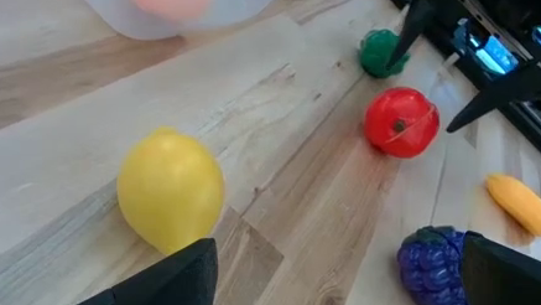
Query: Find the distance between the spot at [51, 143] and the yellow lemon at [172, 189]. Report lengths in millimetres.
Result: 67 millimetres
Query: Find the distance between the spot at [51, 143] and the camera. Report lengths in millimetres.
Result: 183 millimetres
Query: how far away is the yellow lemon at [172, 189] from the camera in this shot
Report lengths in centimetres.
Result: 15.6 centimetres
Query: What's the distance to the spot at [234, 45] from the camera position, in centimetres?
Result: 31.4 centimetres
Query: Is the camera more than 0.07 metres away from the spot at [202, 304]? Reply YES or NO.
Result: YES
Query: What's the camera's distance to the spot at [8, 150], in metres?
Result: 0.171 metres
